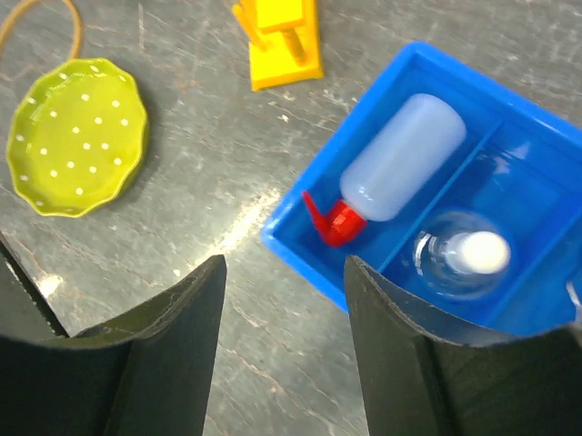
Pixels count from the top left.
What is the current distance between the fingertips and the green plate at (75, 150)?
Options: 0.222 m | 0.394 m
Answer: 0.394 m
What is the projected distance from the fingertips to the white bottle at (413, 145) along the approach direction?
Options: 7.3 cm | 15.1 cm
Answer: 15.1 cm
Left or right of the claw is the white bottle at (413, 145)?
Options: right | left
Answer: right
